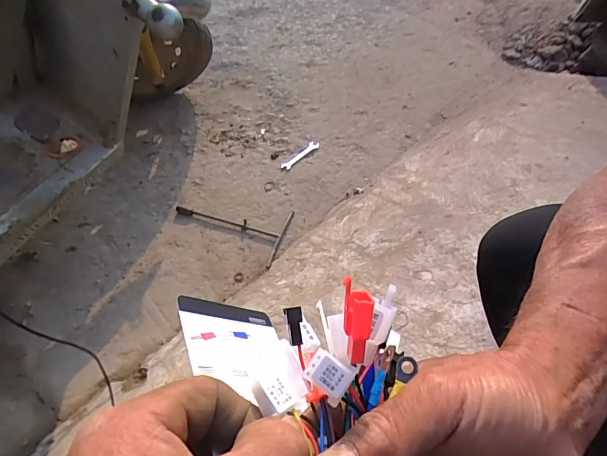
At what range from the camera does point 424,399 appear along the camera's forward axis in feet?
0.587

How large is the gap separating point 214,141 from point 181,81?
319 millimetres

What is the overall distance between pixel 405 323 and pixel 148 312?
52.9 centimetres

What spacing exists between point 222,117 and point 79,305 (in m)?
0.710

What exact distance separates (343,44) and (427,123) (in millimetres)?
595

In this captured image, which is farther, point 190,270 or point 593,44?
point 593,44

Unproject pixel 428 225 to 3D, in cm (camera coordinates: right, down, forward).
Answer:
(28.4, -0.8, 94.9)

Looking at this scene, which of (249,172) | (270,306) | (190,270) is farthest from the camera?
(249,172)

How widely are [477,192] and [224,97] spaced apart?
0.869 m

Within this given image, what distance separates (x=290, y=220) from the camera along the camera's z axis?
1.037 m

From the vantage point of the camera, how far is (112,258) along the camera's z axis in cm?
97.4

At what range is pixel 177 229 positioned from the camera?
3.355 ft

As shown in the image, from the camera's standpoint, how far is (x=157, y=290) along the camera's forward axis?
91.8 centimetres

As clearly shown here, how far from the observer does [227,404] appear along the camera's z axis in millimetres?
179

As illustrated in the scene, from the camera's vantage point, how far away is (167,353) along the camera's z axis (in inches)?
31.63

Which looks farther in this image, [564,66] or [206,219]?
[564,66]

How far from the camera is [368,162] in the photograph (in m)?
1.203

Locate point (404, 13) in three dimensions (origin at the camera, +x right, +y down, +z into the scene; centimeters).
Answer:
(50.8, -107.9, 204.2)

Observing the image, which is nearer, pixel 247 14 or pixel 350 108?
pixel 350 108

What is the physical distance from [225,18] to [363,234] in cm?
136.1

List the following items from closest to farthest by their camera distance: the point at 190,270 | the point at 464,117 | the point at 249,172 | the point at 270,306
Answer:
the point at 270,306, the point at 190,270, the point at 249,172, the point at 464,117

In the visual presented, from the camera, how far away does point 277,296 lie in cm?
86.4

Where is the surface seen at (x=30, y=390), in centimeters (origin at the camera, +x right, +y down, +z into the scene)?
(-50.7, 29.9, 78.6)
